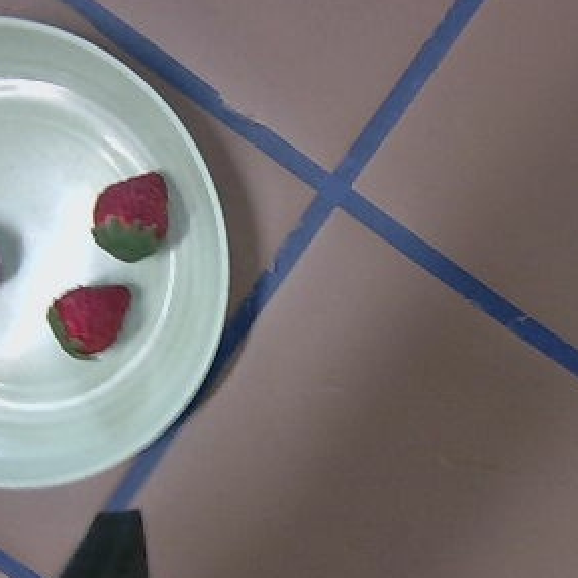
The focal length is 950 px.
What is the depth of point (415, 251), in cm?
41.8
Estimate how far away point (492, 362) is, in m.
0.42
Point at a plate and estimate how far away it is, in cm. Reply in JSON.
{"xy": [5, 120], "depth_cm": 41.1}
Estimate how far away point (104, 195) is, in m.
0.39
